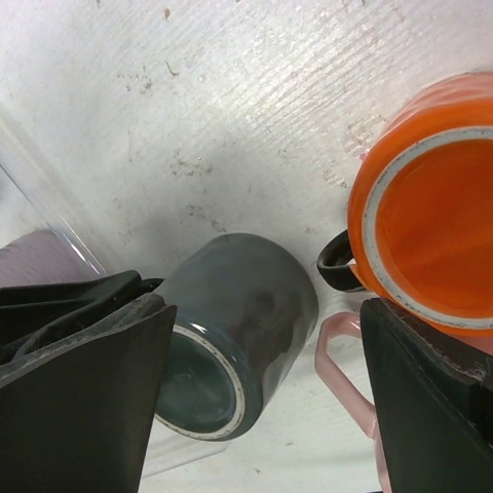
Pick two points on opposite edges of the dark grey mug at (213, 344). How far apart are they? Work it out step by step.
Physical span ≈ 11.6 cm
Edge pixels: (166, 424), (274, 243)
Span in pixels = √((274 - 166)² + (424 - 243)²) = 211 px
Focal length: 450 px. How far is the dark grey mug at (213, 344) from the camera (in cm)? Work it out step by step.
Depth = focal length × physical span / span in pixels = 450 × 11.6 / 211 = 24.7 cm
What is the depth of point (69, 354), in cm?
8.8
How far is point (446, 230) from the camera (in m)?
0.15
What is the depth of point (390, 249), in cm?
15.5
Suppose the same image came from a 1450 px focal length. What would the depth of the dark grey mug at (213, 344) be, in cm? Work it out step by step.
Depth = focal length × physical span / span in pixels = 1450 × 11.6 / 211 = 79.7 cm
